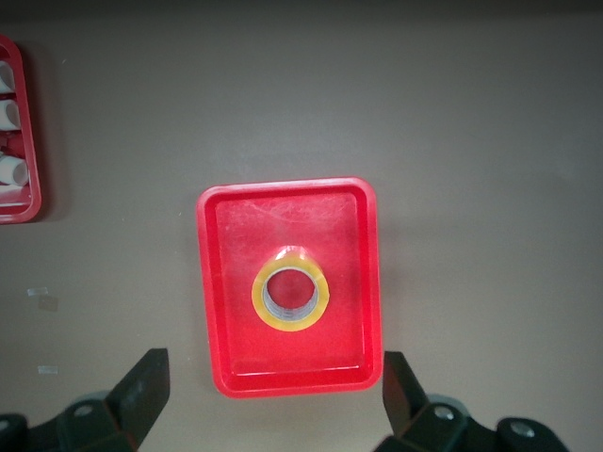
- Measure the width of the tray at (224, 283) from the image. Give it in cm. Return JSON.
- {"answer_cm": 26.6}
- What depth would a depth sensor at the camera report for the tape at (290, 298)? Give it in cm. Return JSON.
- {"answer_cm": 58.0}
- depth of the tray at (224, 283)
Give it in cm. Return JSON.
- {"answer_cm": 57.5}
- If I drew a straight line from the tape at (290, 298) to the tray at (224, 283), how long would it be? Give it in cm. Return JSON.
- {"answer_cm": 10.7}
